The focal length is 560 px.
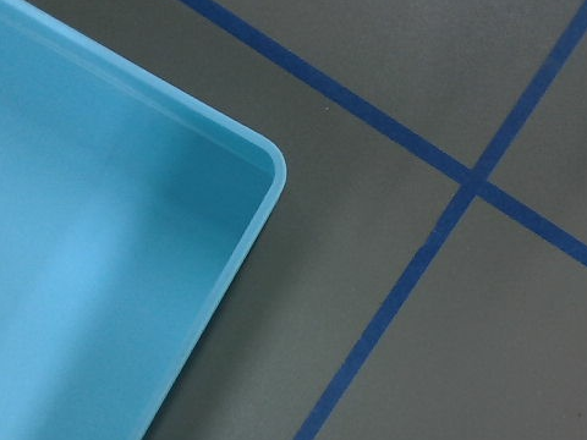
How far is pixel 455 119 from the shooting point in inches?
12.54

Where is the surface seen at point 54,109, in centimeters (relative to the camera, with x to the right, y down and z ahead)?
(-13.4, -6.2, 32.9)

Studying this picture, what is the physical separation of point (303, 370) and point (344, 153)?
0.128 meters

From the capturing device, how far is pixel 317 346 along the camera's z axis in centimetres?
32.3

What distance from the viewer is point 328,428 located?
1.060 ft

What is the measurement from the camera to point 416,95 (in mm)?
320

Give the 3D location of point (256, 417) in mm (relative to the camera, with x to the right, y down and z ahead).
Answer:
(-22, 115, 325)

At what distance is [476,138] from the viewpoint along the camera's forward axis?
0.318m

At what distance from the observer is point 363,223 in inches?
12.67

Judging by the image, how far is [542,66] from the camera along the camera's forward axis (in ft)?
1.035

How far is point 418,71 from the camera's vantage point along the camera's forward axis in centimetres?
32.0

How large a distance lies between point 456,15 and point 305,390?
9.11 inches

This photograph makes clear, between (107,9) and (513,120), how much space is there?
239 millimetres

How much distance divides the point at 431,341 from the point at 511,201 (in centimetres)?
9.3

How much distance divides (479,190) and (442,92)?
60 millimetres

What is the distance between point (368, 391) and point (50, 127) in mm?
235

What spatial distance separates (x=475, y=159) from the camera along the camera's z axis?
0.318 meters

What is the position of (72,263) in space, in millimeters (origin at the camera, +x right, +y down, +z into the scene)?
(-125, 25, 328)
